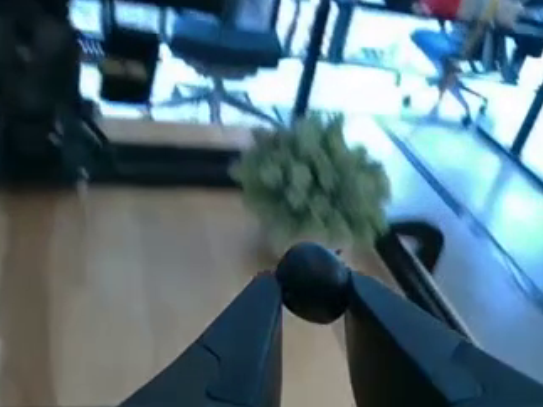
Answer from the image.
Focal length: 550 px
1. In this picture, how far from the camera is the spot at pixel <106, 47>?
0.41 meters.
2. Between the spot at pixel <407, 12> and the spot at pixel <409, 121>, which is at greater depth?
The spot at pixel <409, 121>.
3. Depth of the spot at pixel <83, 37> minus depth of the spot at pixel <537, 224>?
-2.36 meters.
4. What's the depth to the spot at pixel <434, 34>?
3.64 meters.
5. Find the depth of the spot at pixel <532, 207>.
2.91 meters.
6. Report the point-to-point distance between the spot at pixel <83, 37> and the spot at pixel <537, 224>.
2.80 meters.
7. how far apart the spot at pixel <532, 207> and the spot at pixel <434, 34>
1.39 meters.
